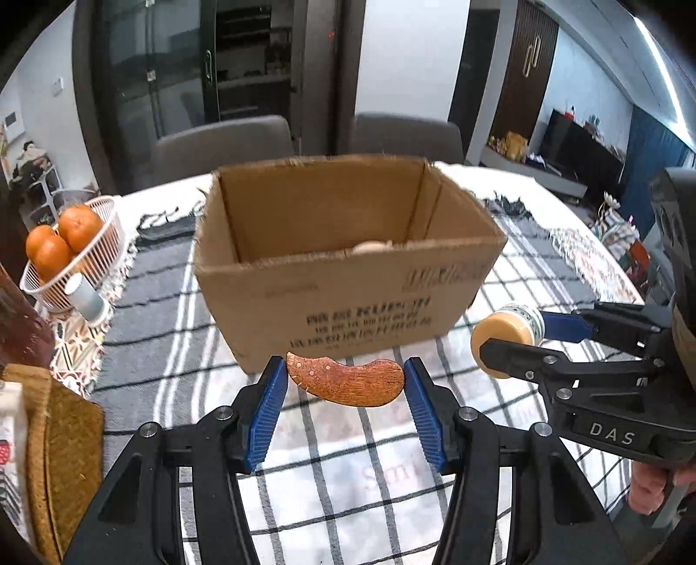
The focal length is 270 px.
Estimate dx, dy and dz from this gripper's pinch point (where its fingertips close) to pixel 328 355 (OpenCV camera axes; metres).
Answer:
(-0.016, 0.024, 0.126)

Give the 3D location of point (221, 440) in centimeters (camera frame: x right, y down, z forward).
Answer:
(-3.5, 4.2, 6.2)

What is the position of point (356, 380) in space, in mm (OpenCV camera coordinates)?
(5, 38, 115)

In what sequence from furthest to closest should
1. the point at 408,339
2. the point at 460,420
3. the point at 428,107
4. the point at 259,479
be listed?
the point at 428,107
the point at 408,339
the point at 259,479
the point at 460,420

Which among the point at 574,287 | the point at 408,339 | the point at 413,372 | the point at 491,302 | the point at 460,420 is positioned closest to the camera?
the point at 460,420

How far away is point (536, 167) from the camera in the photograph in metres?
2.07

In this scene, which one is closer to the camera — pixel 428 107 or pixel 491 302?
pixel 491 302

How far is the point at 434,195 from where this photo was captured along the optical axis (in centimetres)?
27.4

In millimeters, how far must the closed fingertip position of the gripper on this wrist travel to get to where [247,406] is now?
60

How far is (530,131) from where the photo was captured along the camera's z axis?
6.782 ft

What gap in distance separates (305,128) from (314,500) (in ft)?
5.72

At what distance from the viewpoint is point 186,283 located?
12.67 inches

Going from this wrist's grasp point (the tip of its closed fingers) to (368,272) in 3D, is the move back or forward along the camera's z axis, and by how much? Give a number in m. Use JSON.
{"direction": "forward", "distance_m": 0.043}

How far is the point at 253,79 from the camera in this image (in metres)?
2.16

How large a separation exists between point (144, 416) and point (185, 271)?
0.687ft

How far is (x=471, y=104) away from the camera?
222.2cm

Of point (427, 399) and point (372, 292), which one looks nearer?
point (427, 399)

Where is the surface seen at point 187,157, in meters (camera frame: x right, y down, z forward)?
(-0.387, -0.338, 0.510)

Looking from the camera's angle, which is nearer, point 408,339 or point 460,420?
point 460,420

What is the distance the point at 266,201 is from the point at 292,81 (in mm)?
1469

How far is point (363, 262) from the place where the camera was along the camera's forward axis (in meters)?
0.17

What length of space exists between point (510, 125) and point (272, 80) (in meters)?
2.69

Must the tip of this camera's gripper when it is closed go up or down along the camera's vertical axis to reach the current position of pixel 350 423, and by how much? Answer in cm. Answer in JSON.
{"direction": "down", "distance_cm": 8.6}

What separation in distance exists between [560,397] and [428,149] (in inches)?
30.94

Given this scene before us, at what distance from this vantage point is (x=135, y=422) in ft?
0.64

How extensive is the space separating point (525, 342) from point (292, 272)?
0.14m

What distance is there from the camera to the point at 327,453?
0.21 meters
